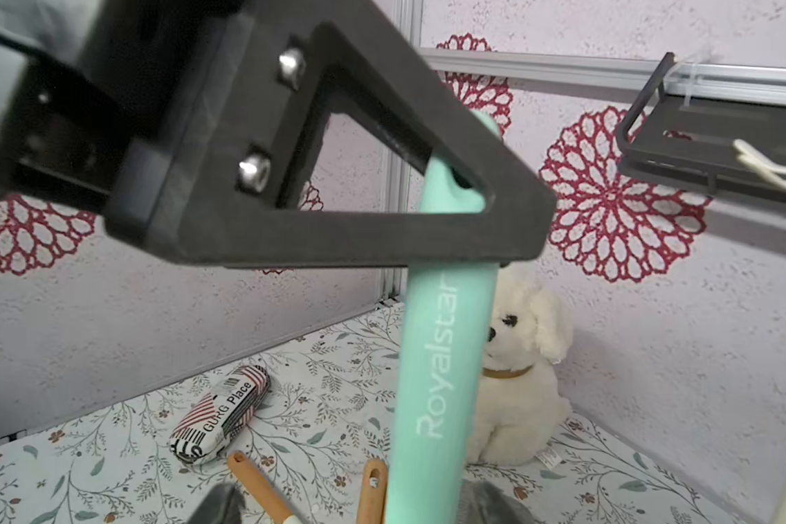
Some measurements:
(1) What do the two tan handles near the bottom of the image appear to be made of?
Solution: They appear to be made of wood.
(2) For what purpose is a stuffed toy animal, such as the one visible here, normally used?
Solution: It is normally used as a toy for play and comfort or as a decoration.
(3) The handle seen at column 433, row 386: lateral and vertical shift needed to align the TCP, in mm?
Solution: Right 17 mm, then up 18 mm
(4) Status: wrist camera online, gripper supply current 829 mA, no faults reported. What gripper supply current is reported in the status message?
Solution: 829 mA
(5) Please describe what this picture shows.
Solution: A black mechanical frame and a mint-green cylindrical object appear in the foreground, with a white plush dog, a striped pouch and tan-handled implements resting on a leaf-patterned surface behind them.
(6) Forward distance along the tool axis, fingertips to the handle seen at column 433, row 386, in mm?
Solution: Roughly 15 mm
